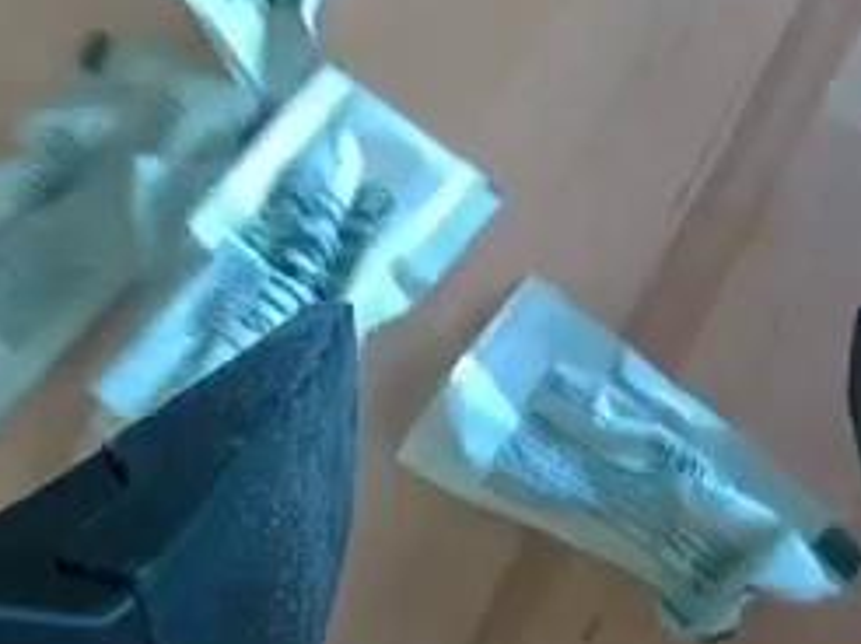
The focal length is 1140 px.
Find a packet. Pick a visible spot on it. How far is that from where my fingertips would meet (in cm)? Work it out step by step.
Where the fingertips would meet: at (617, 348), depth ≈ 10.9 cm
Packet: at (558, 435), depth ≈ 16.3 cm
Forward = object depth − fingertip depth = 16.3 − 10.9 = 5.4 cm
Right of the fingertips ≈ -0.3 cm
Down from the fingertips ≈ 2.2 cm
Straight-line distance = √(forward² + right² + down²) = √(5.4² + (-0.3)² + 2.2²) = 5.8 cm
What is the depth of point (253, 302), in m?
0.155
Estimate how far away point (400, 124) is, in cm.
17.5
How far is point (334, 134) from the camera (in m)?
0.171
